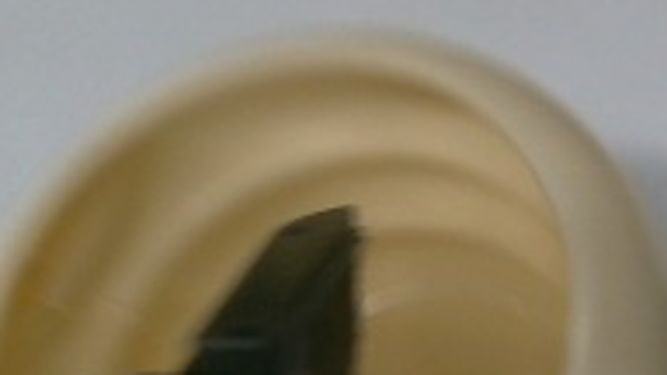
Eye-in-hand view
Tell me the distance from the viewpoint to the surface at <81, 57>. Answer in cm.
29 cm.
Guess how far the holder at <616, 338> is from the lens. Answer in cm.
8 cm.
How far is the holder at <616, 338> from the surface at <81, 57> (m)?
0.24 m.
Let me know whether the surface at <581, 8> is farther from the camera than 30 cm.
No.
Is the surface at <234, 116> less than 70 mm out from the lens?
No.
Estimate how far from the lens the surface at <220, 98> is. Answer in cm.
13 cm.
